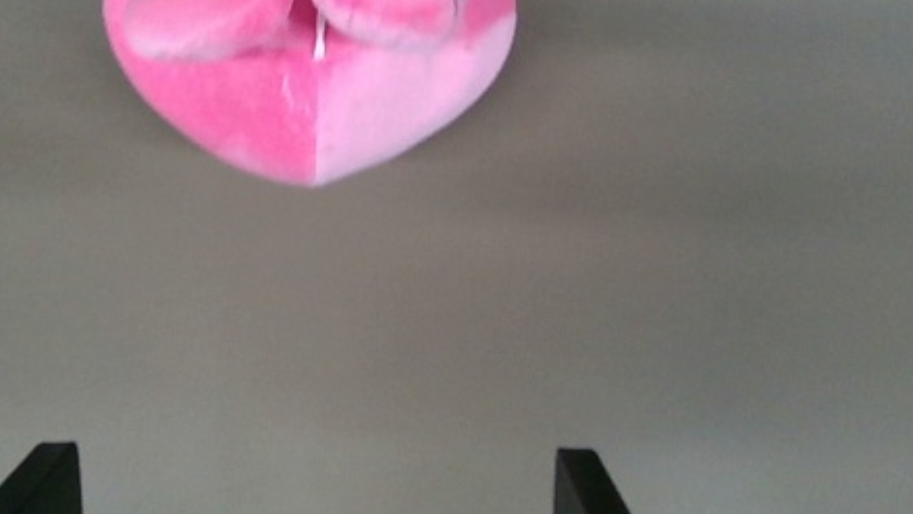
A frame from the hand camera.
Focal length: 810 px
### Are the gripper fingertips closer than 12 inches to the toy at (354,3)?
yep

